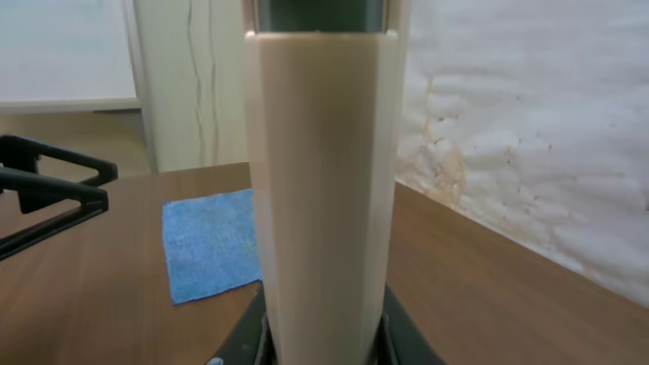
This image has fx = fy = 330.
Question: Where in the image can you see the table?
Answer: (507, 294)

